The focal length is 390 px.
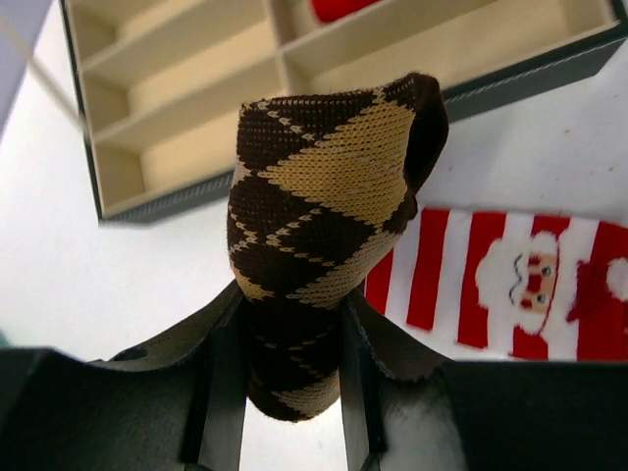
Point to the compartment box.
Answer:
(177, 93)

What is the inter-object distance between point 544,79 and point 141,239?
0.31m

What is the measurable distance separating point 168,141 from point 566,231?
0.29 m

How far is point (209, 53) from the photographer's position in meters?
0.30

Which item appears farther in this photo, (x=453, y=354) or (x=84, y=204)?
(x=84, y=204)

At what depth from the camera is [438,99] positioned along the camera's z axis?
114 millimetres

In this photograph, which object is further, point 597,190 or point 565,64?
point 597,190

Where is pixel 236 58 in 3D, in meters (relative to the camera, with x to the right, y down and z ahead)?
(-0.058, -0.139, 0.295)

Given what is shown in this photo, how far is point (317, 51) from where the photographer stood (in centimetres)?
24.2

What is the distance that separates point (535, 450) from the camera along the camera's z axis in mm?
30

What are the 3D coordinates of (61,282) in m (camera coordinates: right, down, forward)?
(-0.240, 0.042, 0.364)

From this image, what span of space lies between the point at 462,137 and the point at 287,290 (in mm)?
184

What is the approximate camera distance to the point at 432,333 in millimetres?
233

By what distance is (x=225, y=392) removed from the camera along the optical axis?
0.09 metres

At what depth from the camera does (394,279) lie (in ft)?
0.79

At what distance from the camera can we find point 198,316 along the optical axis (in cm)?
10.0

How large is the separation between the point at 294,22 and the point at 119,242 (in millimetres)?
234
